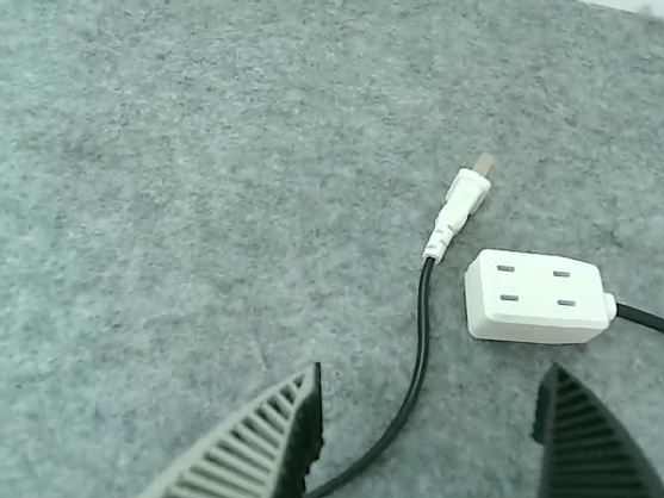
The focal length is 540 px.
(1) Say how far the white outlet block at (537,294) is from the loose white two-prong plug at (465,193). Report lengths in inches.
Solution: 2.0
(2) How long is the white outlet block, as best you can tell (inches)?
Solution: 2.2
(3) Edge to edge, how wide is the white outlet block (inches)?
Solution: 1.2
(4) How far into the scene is the loose white two-prong plug, counting from the camera (inches)?
Solution: 8.2
